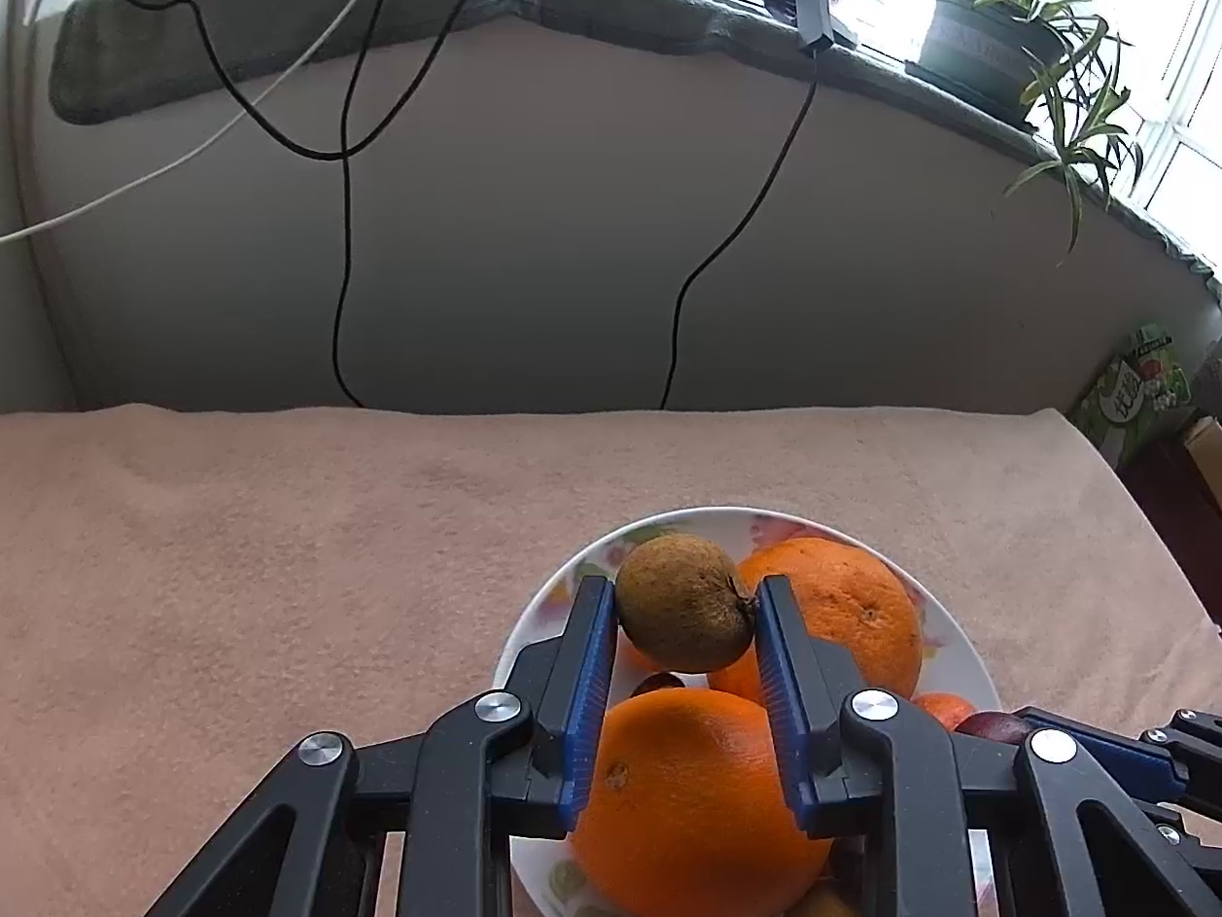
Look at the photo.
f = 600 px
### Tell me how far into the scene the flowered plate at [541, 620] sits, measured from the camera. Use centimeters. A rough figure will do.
17 centimeters.

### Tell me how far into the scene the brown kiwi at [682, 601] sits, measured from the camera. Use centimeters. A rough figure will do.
11 centimeters.

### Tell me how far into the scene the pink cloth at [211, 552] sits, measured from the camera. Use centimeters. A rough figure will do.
17 centimeters.

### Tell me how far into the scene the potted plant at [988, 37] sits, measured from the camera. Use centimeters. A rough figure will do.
39 centimeters.

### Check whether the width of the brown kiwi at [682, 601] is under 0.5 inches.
No.

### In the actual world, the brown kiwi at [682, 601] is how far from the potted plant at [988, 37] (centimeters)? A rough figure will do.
54 centimeters.

